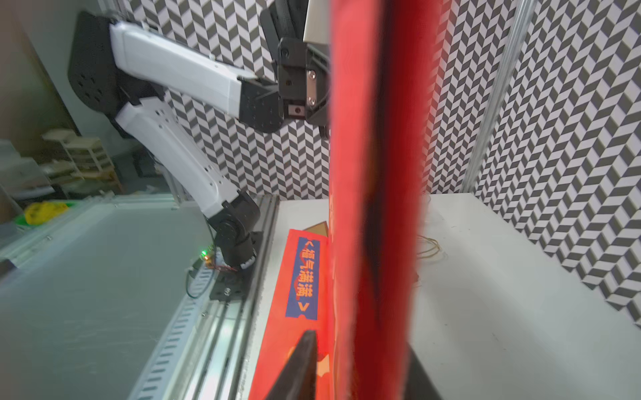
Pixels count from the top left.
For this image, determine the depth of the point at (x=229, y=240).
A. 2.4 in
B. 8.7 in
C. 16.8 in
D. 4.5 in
C. 16.8 in

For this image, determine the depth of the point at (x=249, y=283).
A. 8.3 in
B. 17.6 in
B. 17.6 in

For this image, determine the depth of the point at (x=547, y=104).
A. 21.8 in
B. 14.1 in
A. 21.8 in

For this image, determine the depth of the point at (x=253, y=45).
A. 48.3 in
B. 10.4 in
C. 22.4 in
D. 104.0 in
C. 22.4 in

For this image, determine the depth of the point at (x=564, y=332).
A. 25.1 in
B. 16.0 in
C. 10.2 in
B. 16.0 in

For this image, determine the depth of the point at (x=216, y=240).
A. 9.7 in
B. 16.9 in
B. 16.9 in

